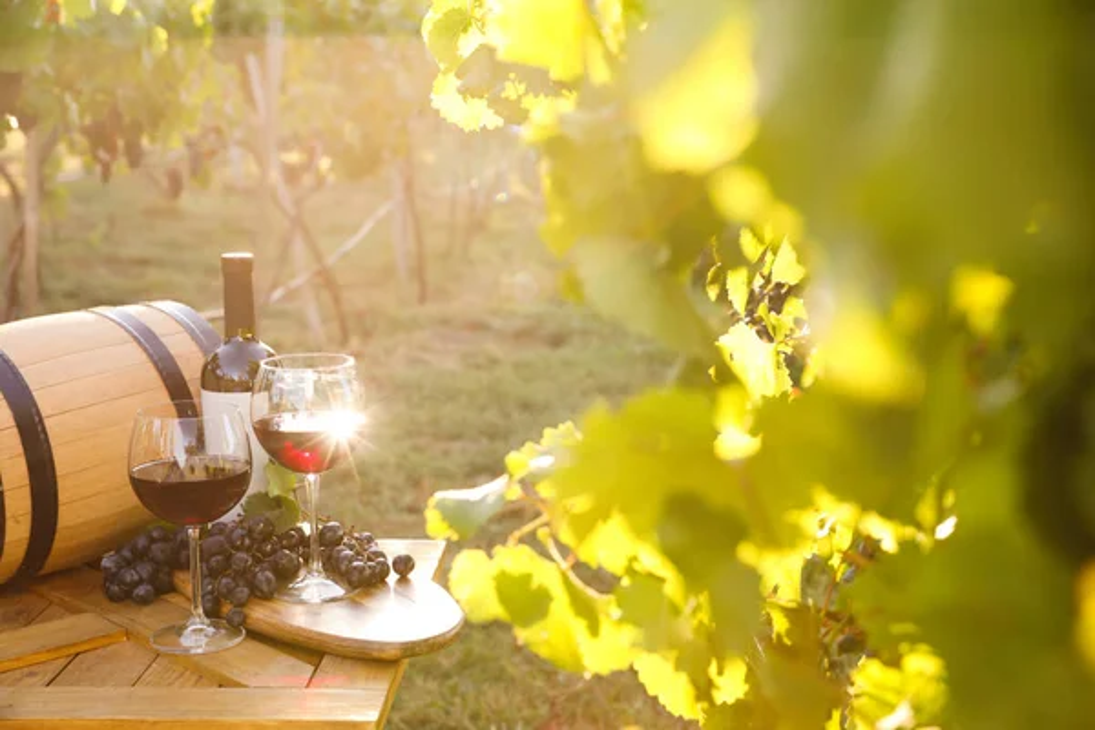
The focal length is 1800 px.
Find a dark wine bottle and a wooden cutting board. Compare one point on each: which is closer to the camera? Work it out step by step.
Dark wine bottle: pixel (238, 358), depth ≈ 170.9 cm
Wooden cutting board: pixel (365, 614), depth ≈ 154.1 cm
Depths: 154.1 < 170.9
Closer: wooden cutting board
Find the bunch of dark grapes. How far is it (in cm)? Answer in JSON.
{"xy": [243, 563], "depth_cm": 159.6}
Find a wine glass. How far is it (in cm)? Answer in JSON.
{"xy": [190, 497], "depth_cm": 152.0}
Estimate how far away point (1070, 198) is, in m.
0.712
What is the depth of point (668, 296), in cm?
78.0
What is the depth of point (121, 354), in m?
1.805
